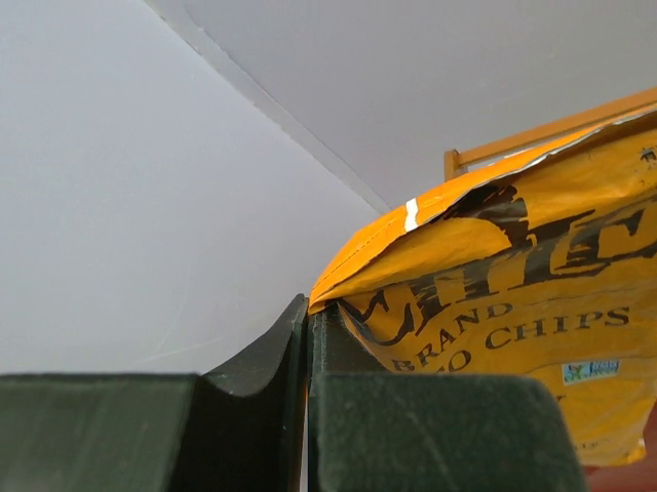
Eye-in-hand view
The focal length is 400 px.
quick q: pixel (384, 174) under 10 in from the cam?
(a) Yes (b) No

(b)

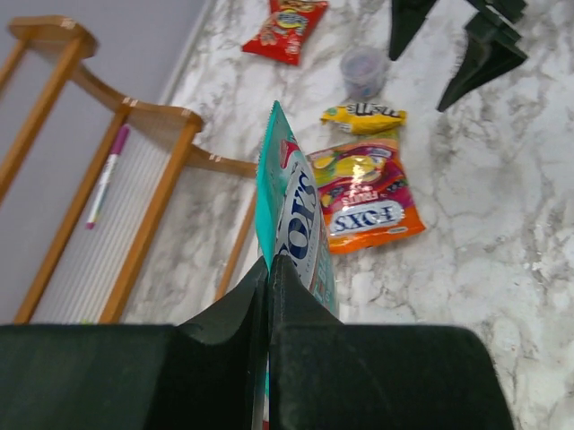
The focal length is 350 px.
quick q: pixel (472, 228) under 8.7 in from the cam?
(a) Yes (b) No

(b)

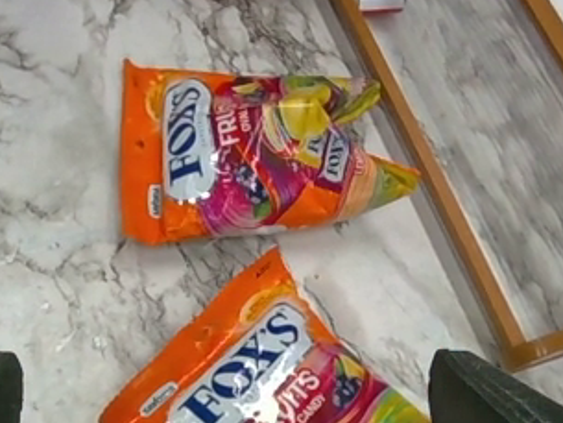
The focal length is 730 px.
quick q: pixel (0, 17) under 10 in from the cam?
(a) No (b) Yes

(a)

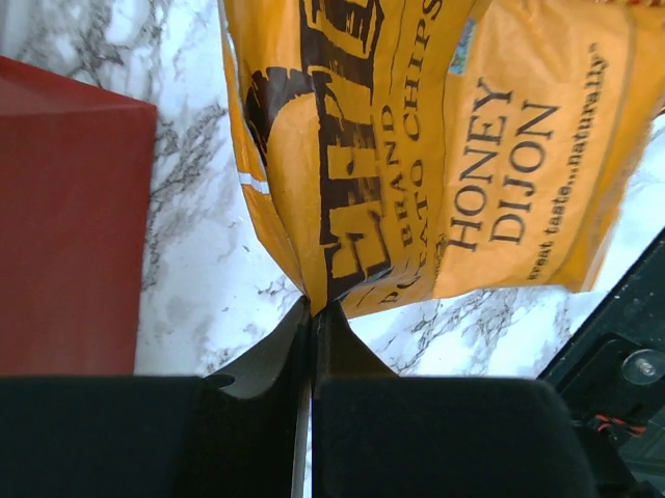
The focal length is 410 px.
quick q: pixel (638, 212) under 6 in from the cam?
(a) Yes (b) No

(b)

